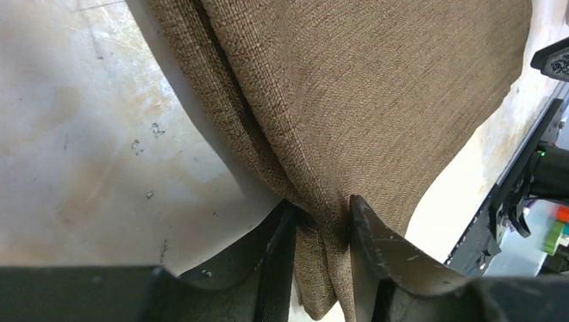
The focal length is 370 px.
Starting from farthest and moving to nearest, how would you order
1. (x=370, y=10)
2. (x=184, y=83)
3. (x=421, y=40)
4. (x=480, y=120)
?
(x=480, y=120) → (x=421, y=40) → (x=370, y=10) → (x=184, y=83)

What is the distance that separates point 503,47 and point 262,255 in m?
0.251

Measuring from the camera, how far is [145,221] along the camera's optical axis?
11.3 cm

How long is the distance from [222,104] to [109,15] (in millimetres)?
35

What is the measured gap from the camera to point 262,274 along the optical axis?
7.7 centimetres

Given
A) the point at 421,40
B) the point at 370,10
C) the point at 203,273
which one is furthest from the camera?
the point at 421,40

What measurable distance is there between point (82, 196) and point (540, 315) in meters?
0.101

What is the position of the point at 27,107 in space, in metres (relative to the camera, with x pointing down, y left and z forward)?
(-0.012, 0.055, 0.086)

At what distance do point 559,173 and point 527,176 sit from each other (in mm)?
31

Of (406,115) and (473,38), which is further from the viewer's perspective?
(473,38)

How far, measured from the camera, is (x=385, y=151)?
18.3 cm

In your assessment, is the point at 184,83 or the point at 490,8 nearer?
the point at 184,83

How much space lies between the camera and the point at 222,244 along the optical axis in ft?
0.449

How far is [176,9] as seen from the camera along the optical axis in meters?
0.094

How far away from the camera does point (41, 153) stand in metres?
0.090

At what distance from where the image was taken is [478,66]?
231 mm

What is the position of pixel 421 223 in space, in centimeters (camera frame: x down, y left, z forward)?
(4.4, -9.7, 25.7)

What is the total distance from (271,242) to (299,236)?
0.055m

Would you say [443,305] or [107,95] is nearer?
[443,305]

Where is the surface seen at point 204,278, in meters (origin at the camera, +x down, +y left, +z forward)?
(0.022, 0.015, 0.073)

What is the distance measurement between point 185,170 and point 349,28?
0.080 meters

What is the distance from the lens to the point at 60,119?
0.091 metres

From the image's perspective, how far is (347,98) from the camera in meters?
0.150
